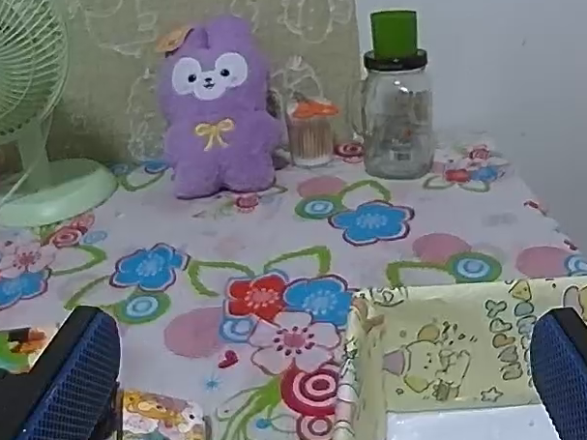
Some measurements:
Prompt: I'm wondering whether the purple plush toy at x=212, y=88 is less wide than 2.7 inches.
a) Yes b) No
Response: b)

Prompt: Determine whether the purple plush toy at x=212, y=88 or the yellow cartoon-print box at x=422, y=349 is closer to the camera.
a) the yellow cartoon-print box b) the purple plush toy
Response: a)

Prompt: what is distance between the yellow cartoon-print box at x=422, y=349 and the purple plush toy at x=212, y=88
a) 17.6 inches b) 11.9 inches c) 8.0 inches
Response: a)

